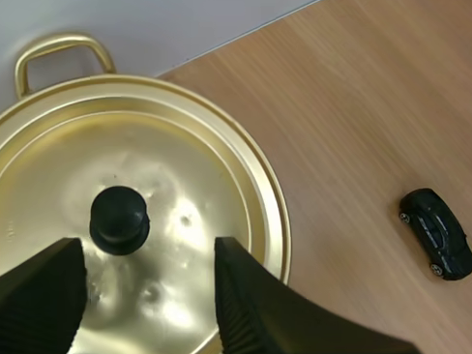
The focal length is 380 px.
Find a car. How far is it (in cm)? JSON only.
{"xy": [439, 232], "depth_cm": 26.8}
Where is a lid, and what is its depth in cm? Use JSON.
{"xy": [20, 191], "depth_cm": 18.5}
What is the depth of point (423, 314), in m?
0.264
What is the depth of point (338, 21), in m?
0.359
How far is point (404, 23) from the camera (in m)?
0.372
